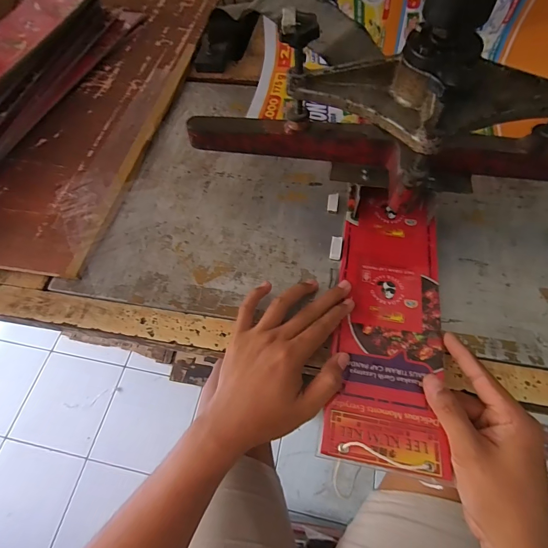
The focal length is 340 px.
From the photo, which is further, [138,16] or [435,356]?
[138,16]

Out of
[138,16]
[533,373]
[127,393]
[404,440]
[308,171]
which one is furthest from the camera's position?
[127,393]

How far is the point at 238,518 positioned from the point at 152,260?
1.213 ft

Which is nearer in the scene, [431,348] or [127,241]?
[431,348]

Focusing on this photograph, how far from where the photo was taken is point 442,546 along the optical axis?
1.289ft

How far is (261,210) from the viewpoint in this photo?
430 mm

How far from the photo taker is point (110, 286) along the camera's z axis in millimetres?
385

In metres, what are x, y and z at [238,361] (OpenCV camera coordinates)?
(-0.033, 0.081, 0.319)

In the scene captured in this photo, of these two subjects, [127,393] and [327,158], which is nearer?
[327,158]

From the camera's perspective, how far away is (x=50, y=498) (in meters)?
1.079

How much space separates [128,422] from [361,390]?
3.717ft

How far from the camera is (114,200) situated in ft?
1.451

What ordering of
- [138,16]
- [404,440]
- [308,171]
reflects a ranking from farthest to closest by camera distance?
1. [138,16]
2. [308,171]
3. [404,440]

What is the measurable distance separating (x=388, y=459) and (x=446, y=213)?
28.3cm

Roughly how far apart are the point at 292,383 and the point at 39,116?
539mm

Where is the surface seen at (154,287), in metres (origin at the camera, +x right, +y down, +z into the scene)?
(-0.134, 0.016, 0.382)

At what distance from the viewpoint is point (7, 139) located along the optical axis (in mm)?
478

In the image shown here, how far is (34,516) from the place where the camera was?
3.471 ft

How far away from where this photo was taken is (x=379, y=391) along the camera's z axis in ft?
1.029

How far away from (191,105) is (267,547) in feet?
2.128

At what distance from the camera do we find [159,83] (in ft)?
1.827

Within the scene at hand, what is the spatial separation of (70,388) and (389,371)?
4.111ft

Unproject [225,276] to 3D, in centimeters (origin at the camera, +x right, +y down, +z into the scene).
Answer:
(-5.5, 0.3, 38.7)
